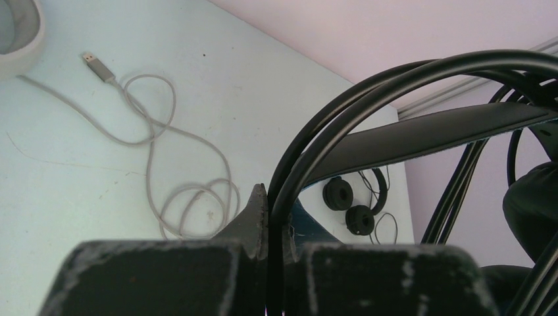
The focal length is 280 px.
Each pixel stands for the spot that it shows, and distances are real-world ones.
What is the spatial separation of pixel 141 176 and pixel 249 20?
0.42 meters

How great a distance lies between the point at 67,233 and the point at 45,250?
0.086 ft

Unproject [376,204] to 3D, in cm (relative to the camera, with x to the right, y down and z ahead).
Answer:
(23.5, 11.3, 69.8)

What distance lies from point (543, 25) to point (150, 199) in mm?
867

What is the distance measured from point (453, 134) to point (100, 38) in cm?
50.8

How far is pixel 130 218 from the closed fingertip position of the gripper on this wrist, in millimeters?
324

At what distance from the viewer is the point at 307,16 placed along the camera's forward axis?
616mm

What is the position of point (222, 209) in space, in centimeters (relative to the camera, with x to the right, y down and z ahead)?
(-9.9, 8.5, 47.4)

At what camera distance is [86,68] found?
0.41 m

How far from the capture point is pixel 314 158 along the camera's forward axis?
0.09m

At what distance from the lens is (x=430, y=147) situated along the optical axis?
101 mm

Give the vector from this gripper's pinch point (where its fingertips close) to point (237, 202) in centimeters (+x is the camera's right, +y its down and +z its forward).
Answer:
(-7.4, 5.9, 34.5)

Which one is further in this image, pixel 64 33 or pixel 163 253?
pixel 64 33

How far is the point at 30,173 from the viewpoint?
0.34 m

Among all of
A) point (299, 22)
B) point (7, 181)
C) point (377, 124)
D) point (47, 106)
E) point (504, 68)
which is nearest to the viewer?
point (504, 68)

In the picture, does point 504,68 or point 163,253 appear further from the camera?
point 504,68

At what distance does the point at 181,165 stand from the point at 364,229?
0.42 meters

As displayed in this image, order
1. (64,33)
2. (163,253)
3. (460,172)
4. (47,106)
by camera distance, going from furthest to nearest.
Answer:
1. (64,33)
2. (47,106)
3. (460,172)
4. (163,253)

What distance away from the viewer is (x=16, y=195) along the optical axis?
0.33 meters

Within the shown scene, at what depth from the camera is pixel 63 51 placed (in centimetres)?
39.8

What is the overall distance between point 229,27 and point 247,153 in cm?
28.0

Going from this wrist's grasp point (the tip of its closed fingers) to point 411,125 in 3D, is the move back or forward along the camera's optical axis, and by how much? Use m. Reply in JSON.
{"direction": "back", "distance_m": 0.041}

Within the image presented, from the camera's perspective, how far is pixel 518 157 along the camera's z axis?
2.225ft

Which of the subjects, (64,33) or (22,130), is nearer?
(22,130)

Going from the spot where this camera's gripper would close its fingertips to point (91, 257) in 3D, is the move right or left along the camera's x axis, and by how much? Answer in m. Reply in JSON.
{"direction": "left", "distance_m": 0.020}

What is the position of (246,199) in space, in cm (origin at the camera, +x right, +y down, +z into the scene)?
(-6.2, 7.2, 50.8)

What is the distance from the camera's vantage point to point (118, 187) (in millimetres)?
391
